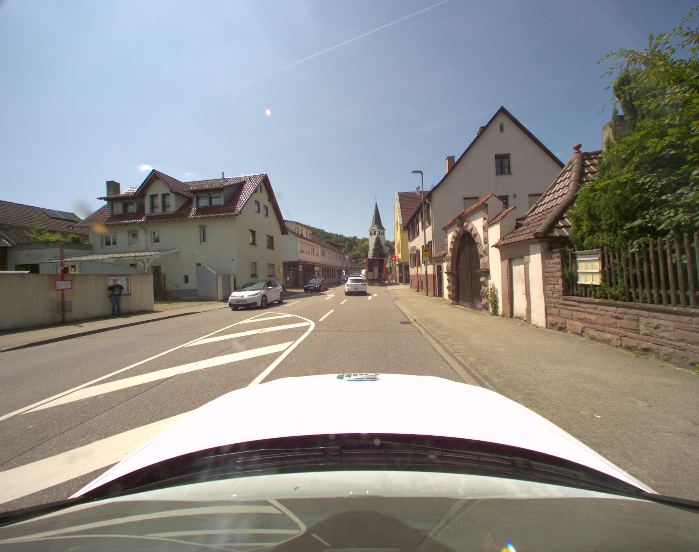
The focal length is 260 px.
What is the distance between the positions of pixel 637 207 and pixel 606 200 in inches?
17.2

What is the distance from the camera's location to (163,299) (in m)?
20.9

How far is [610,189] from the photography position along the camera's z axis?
15.2ft

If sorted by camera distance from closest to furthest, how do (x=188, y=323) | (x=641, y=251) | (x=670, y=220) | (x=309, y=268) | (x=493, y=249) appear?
(x=670, y=220), (x=641, y=251), (x=493, y=249), (x=188, y=323), (x=309, y=268)

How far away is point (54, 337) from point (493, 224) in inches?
549

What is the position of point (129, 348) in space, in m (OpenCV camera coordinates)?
(-5.19, 1.70, 6.05)

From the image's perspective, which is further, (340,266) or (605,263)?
(340,266)

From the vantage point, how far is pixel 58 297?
10.2 meters

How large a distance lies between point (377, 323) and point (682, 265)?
253 inches

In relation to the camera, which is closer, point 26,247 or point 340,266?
point 26,247

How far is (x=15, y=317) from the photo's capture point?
9.01 metres

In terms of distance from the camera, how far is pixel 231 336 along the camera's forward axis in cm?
681

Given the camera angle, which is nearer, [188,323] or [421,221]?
[188,323]

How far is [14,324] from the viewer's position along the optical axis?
899 centimetres

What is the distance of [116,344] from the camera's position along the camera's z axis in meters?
6.56

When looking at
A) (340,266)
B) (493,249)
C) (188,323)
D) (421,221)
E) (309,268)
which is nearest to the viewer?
(493,249)

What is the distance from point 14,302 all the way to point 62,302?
4.13 ft

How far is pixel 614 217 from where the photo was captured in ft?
15.1

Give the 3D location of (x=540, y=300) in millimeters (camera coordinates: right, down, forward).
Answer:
(4623, 651, 6513)

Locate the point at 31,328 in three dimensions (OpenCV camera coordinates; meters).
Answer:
(-11.39, 1.88, 9.24)

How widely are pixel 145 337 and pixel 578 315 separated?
10811 millimetres

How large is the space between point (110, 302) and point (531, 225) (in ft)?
55.6

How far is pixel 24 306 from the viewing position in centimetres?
926
